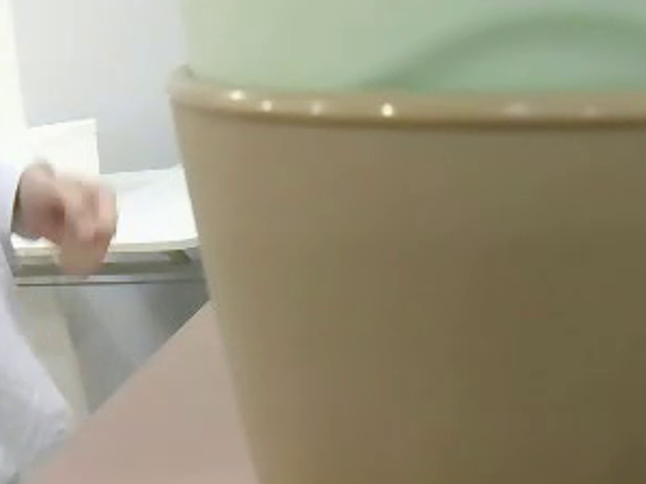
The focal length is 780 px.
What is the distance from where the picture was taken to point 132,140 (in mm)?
2325

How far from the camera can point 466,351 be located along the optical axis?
2.44 inches

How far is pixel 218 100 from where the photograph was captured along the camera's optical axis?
2.53 inches

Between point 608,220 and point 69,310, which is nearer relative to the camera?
point 608,220

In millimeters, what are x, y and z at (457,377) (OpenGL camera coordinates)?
(11, -11, -63)

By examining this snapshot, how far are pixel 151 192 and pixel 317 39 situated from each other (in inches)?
58.52

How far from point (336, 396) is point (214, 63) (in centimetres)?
3.1

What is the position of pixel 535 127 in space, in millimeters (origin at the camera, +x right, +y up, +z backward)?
(15, 8, -53)

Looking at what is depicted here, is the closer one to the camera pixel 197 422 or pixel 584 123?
pixel 584 123

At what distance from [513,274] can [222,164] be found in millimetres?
26

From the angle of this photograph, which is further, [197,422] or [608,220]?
[197,422]

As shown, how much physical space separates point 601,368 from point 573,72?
0.079ft

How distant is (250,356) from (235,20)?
0.031 metres

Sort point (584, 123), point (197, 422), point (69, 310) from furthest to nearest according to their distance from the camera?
1. point (69, 310)
2. point (197, 422)
3. point (584, 123)

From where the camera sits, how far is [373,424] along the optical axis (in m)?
0.068

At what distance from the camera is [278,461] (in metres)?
0.079

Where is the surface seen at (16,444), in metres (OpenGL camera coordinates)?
(-0.287, -0.183, -0.671)

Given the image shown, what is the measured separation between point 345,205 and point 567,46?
2.1 cm

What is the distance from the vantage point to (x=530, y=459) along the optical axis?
0.065 metres

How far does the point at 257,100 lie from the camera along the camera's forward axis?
62 mm

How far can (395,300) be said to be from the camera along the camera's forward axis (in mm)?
62

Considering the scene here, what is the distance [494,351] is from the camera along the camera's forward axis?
0.061 metres

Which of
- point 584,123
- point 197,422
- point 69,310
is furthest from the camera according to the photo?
point 69,310
